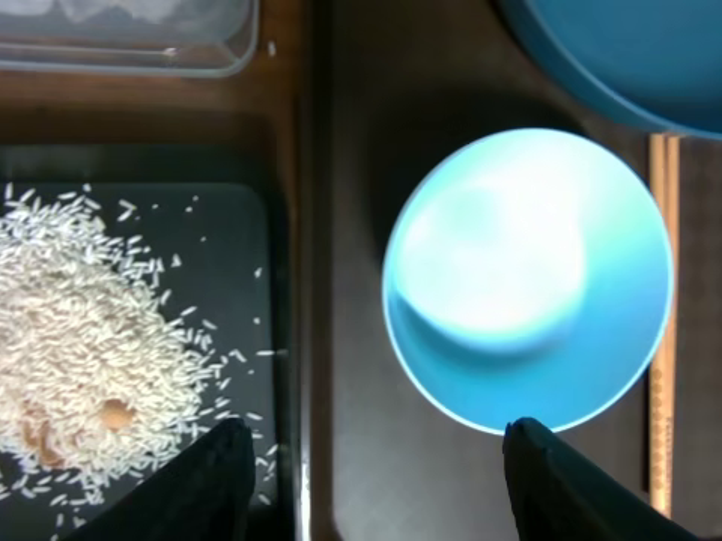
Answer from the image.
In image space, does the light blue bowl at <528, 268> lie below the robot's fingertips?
No.
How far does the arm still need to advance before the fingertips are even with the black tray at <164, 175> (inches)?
That'd be 5.3in.
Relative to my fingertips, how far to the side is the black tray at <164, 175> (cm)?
About 9.1cm to the left, I think.
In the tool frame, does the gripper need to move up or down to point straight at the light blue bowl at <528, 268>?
Move the gripper down.
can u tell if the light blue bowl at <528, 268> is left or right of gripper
Going by the photo, right.
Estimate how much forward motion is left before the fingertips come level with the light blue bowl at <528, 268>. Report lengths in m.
Around 0.140m forward.
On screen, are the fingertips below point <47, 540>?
No.
